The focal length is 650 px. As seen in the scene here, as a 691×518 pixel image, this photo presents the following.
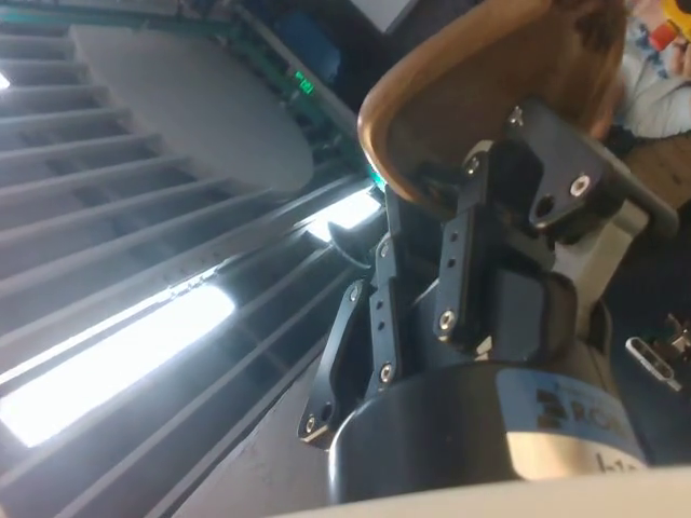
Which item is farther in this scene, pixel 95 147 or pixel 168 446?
pixel 95 147

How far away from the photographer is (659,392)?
1119 mm

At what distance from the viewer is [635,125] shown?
6.104ft

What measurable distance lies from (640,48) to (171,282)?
1668 millimetres

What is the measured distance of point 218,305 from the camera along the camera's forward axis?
2.517 m

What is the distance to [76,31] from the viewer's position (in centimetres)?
325.2

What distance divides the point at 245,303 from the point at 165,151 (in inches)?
37.38

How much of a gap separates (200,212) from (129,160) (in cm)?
46.0

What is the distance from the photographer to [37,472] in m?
1.778

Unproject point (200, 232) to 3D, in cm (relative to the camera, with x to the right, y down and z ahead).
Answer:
(-65.6, -16.9, 291.9)

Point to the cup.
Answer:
(486, 96)

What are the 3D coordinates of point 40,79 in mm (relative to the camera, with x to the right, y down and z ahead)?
(-1448, -902, 3122)

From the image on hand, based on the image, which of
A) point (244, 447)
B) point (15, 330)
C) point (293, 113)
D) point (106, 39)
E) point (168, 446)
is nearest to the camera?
point (15, 330)

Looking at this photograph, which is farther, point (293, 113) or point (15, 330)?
point (293, 113)

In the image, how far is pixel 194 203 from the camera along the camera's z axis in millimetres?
3091

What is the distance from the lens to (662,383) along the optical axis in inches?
43.10

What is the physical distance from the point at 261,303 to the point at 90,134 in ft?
3.717

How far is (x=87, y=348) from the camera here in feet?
6.563
